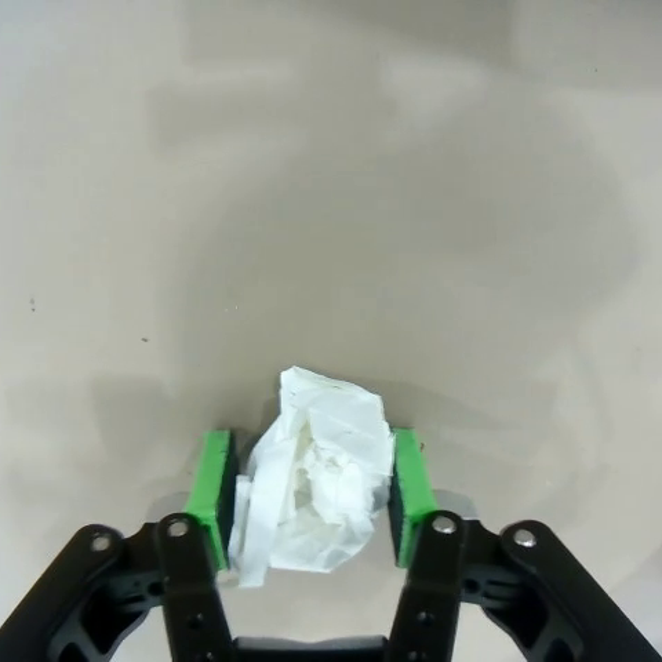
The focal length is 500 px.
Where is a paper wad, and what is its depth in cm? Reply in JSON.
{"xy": [316, 483], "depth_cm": 12.4}
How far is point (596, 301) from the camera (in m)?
0.131
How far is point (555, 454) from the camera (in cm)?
15.7
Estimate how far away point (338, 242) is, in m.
0.122
